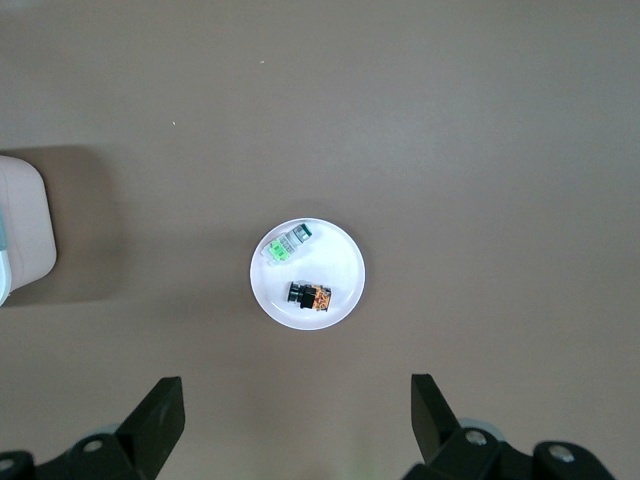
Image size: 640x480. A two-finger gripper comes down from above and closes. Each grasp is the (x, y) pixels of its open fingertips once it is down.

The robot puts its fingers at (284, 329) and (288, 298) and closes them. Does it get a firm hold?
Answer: No

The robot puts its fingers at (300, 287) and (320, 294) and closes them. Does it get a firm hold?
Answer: No

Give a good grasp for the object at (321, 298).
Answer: [[285, 281], [335, 300]]

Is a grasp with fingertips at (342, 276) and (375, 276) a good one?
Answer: Yes

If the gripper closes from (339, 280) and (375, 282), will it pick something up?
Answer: Yes

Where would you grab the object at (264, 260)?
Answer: [[293, 213], [298, 257]]

